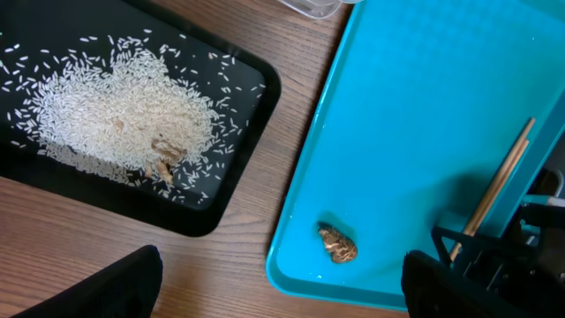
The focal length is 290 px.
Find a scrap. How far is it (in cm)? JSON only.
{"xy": [336, 245], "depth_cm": 32.9}
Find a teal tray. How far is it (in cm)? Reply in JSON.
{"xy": [415, 105], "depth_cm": 31.9}
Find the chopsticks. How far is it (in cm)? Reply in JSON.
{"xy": [499, 185], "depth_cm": 36.7}
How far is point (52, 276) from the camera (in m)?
0.319
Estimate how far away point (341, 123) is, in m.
0.313
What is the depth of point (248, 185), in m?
0.321
